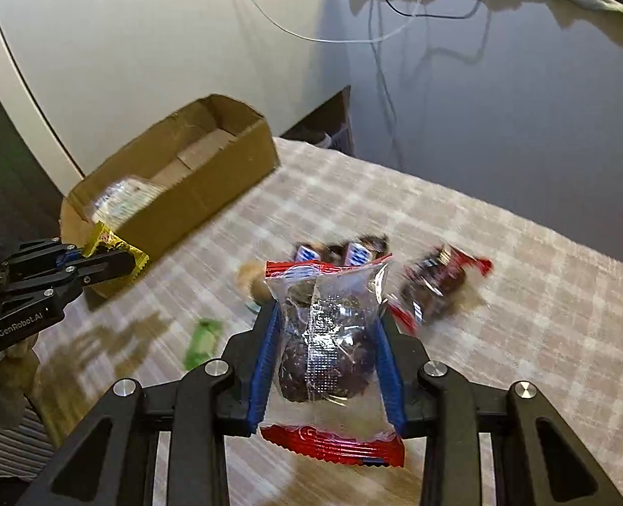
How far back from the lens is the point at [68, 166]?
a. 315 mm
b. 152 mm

a. 315 mm

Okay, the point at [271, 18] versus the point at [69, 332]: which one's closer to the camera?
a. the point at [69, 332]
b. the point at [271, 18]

a. the point at [69, 332]

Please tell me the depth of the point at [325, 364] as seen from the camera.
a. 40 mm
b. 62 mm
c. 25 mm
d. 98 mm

d. 98 mm

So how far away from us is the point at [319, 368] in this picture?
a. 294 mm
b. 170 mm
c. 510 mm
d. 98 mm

d. 98 mm

